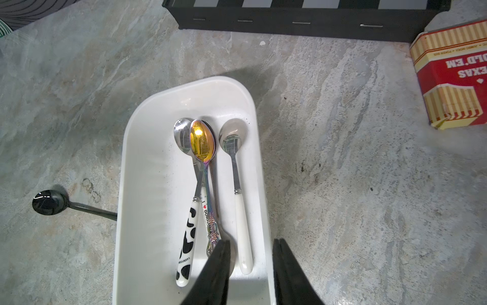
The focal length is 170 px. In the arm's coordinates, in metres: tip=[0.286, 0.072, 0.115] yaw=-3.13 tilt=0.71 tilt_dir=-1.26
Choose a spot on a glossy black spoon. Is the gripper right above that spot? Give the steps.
Glossy black spoon: at (51, 202)
Going straight down, the gripper lands at: (261, 229)
Offset right in the image ≈ -0.361 m
Offset up in the image ≈ 0.008 m
Image right, in the arm's axes = (cos(yaw), sin(yaw)) = (cos(-3.13), sin(-3.13)) = (-1.000, -0.012)
Image up, in the arm's axes = (-sin(yaw), cos(yaw)) = (0.012, -1.000)
Move = offset right · image right + offset up · image up = -0.361 · (-1.000, -0.012) + 0.008 · (0.012, -1.000) = (0.361, -0.004) m
New position = tip + move = (0.286, 0.072) + (0.361, -0.004) = (0.647, 0.068) m
Length of the move = √(0.361² + (-0.004)²) = 0.361 m
Lined up (within 0.02 m)? 0.361 ≥ 0.02, so no
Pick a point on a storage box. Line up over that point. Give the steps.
Storage box: at (449, 52)
Going straight down, the gripper lands at: (261, 229)
Offset right in the image ≈ 0.183 m
Offset up in the image ≈ 0.154 m
Image right, in the arm's axes = (cos(yaw), sin(yaw)) = (cos(-3.13), sin(-3.13)) = (-1.000, -0.012)
Image up, in the arm's axes = (-sin(yaw), cos(yaw)) = (0.012, -1.000)
Move = offset right · image right + offset up · image up = 0.183 · (-1.000, -0.012) + 0.154 · (0.012, -1.000) = (-0.181, -0.156) m
New position = tip + move = (0.286, 0.072) + (-0.181, -0.156) = (0.105, -0.084) m
Length of the move = √((-0.181)² + (-0.156)²) = 0.239 m
Lined up already (within 0.02 m)? 0.239 ≥ 0.02, so no
